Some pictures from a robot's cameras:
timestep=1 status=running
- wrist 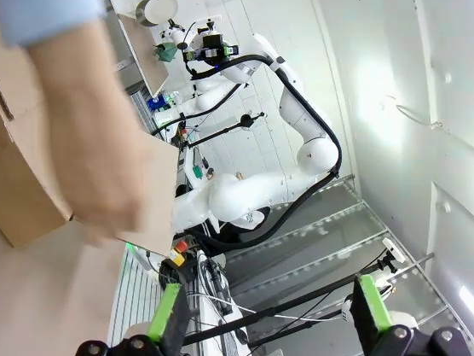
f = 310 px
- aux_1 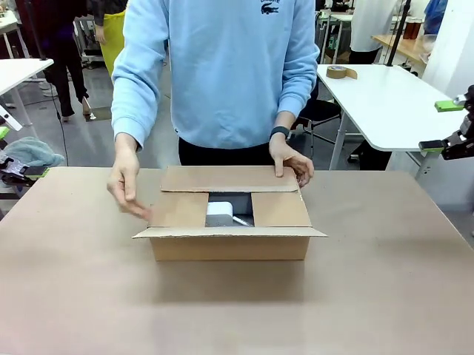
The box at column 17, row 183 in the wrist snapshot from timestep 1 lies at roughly 0.9 feet from the camera.
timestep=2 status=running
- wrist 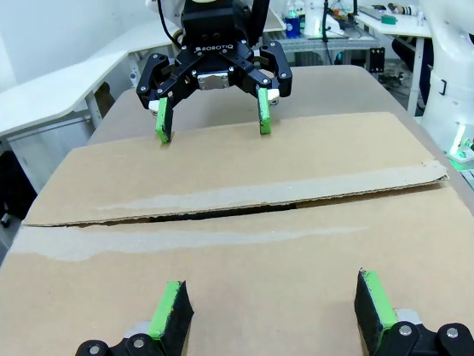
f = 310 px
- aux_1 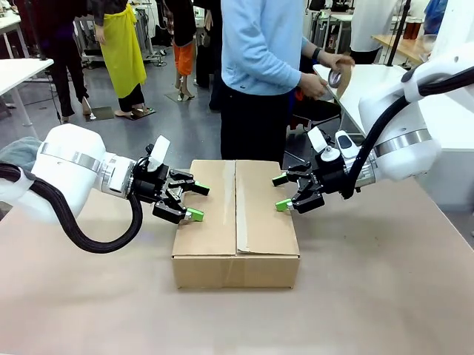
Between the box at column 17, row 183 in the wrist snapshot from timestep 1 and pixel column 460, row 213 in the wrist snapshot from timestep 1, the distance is 9.5 feet.
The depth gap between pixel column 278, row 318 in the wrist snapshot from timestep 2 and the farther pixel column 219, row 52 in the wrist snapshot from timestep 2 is 0.6 feet.
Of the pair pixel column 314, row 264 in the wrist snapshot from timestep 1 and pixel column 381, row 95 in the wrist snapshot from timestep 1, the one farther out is pixel column 314, row 264 in the wrist snapshot from timestep 1.
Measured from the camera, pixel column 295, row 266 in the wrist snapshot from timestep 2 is 0.5 feet away.
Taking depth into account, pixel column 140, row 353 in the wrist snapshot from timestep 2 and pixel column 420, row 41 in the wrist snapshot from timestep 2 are 6.4 feet apart.
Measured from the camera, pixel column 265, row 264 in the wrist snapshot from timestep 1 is 12.6 feet away.
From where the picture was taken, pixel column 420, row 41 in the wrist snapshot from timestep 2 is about 4.7 feet away.
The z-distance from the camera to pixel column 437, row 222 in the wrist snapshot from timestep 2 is 0.5 feet.
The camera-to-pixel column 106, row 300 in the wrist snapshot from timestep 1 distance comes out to 1.5 feet.
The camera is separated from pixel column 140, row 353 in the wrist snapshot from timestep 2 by 0.3 feet.
